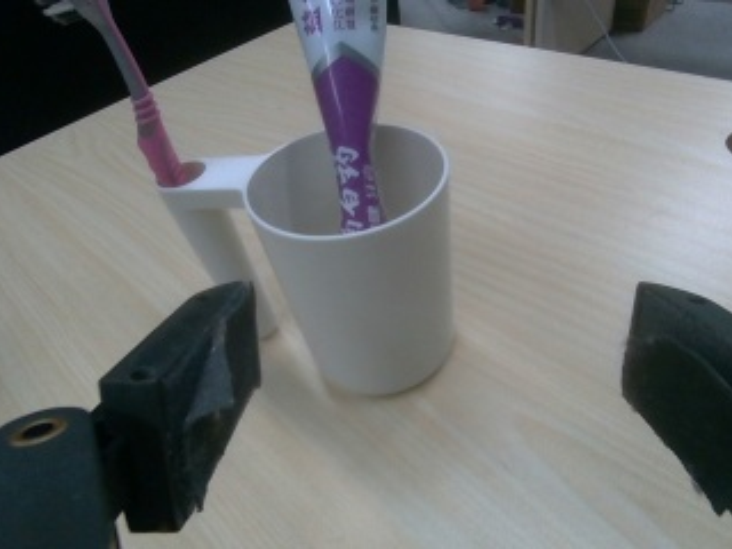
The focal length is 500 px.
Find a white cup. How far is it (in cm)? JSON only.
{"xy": [367, 289], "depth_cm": 17.5}
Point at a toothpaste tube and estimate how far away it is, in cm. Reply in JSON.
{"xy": [339, 26], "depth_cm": 16.6}
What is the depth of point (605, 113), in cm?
37.7
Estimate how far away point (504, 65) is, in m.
0.460
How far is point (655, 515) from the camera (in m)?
0.178
